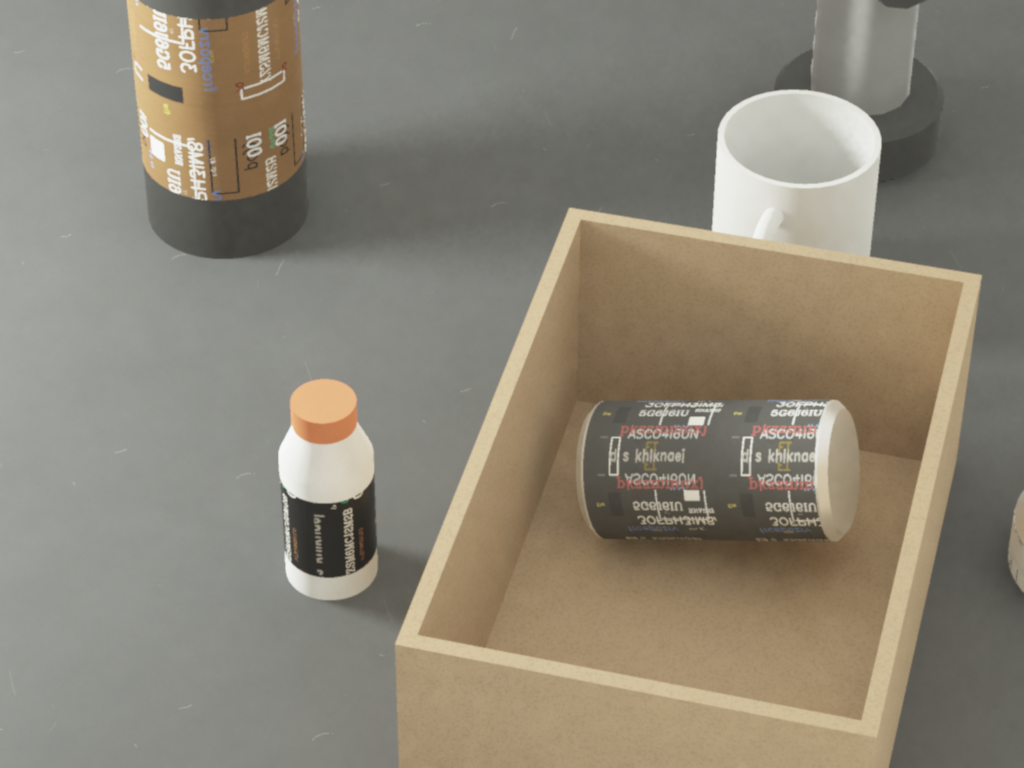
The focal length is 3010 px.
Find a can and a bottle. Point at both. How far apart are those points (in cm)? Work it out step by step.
Can: at (719, 470), depth ≈ 138.6 cm
Bottle: at (328, 494), depth ≈ 137.8 cm
Difference in the image plane ≈ 18.0 cm
Depth difference = 138.6 - 137.8 = 0.8 cm
Distance = √(difference in the image plane² + depth difference²) = √(18.0² + 0.8²) = 18.0 cm
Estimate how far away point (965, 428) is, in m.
1.515
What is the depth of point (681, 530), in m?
1.408
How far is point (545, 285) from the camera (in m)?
1.411
